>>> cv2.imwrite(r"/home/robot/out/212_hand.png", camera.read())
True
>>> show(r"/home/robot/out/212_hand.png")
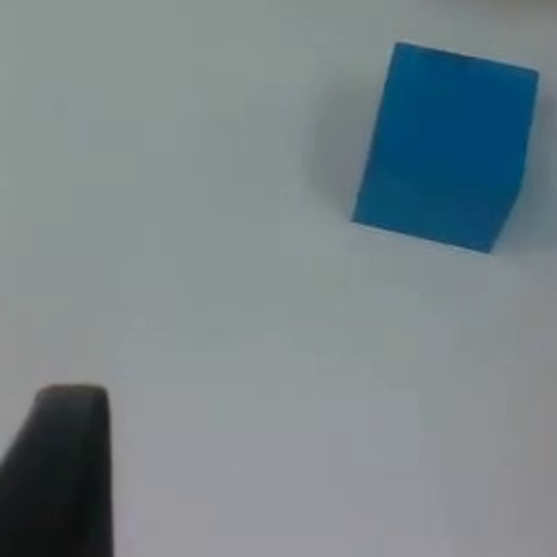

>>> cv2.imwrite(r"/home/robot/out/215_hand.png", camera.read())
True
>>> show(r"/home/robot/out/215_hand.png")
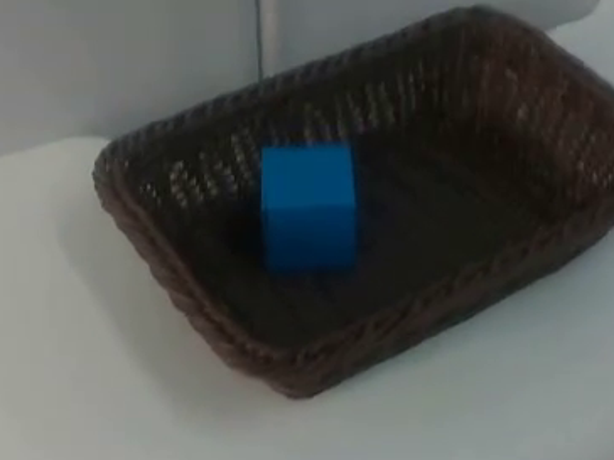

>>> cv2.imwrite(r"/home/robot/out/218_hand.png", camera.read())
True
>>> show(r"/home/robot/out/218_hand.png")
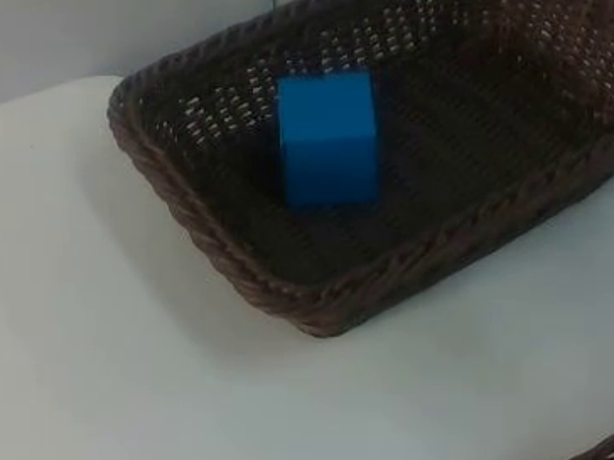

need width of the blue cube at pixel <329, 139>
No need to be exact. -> 5 centimetres.
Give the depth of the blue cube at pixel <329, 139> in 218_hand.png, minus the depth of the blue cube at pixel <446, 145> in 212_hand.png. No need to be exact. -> 9 centimetres.
